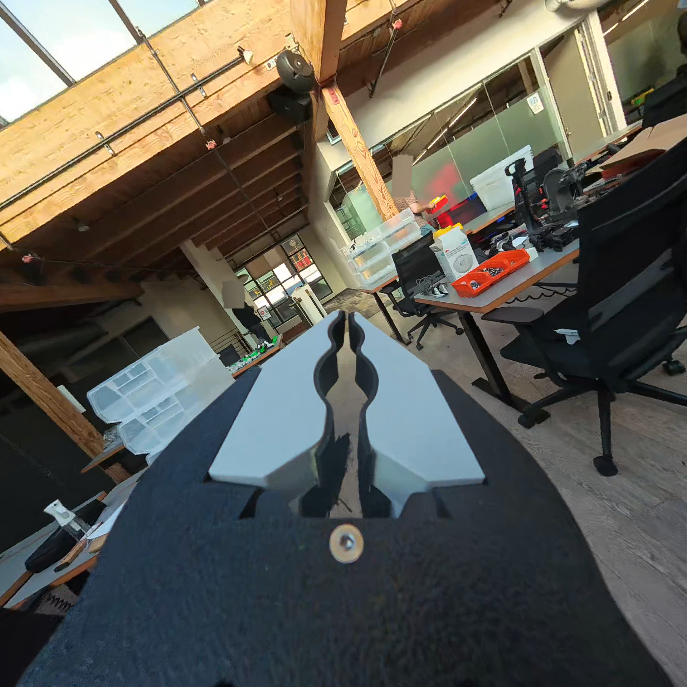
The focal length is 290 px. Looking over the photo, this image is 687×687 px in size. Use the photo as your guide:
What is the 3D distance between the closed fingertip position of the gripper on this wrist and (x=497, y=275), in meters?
1.343

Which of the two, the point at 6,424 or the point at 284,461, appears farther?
the point at 6,424

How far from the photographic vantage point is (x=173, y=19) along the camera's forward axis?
10.123 ft

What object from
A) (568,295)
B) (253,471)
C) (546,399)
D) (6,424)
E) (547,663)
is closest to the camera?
(547,663)

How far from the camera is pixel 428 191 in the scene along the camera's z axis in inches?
195.12

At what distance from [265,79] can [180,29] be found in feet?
3.004

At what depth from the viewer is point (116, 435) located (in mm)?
3309

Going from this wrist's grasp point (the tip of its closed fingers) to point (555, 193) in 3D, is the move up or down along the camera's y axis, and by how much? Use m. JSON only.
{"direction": "up", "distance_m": 0.787}

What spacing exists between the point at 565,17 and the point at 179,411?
773.1cm

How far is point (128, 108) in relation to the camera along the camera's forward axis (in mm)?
3043

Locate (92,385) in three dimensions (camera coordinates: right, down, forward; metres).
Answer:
(-4.179, 0.700, 4.798)

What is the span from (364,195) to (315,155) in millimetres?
1072

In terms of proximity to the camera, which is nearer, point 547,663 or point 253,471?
point 547,663

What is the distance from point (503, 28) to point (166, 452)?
7.161 m

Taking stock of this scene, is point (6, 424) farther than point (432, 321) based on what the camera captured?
Yes

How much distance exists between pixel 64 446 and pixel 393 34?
6836 mm

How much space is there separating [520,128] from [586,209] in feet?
19.377

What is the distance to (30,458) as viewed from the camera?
12.222 feet

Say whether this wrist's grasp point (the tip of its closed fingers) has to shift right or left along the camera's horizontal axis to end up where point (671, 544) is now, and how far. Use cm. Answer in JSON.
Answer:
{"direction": "right", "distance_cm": 96.9}

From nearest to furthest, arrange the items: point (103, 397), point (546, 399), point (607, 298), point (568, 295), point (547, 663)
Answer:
1. point (547, 663)
2. point (607, 298)
3. point (103, 397)
4. point (546, 399)
5. point (568, 295)

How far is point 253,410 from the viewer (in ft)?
0.263

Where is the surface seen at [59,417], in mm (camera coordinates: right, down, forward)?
(-3535, 921, 3593)

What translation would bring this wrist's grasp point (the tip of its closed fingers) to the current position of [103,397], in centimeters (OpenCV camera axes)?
(-92.9, 22.4, 96.3)

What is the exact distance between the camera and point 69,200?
3.137 metres

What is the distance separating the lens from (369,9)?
314.5 centimetres

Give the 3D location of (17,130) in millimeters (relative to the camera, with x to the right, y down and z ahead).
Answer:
(-3348, -2187, 2959)

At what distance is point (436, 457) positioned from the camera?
68 mm
